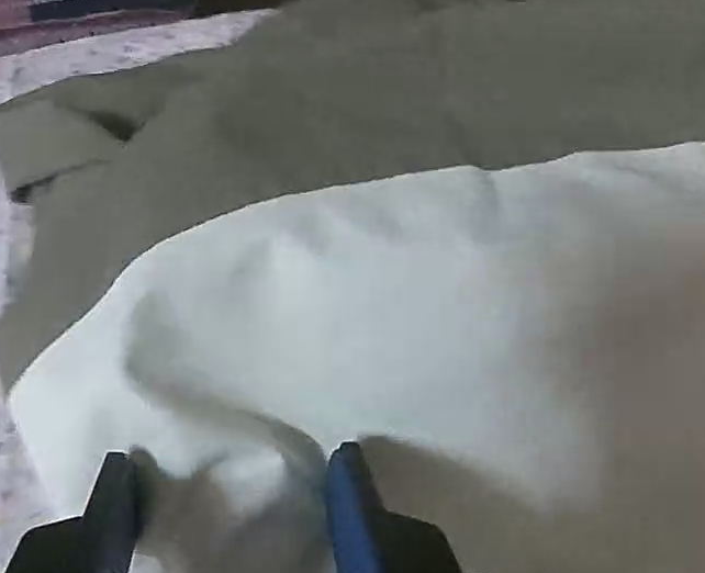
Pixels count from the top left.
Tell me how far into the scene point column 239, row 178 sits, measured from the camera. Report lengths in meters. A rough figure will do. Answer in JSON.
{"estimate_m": 0.13}
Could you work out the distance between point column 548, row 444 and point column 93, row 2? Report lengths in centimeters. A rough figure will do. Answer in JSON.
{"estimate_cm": 102}
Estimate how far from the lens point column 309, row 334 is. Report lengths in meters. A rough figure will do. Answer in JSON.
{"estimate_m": 0.12}
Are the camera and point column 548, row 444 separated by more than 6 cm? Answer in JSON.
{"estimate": true}
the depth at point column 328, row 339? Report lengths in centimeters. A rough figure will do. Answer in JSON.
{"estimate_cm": 12}
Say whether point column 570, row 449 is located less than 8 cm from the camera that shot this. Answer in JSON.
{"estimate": false}
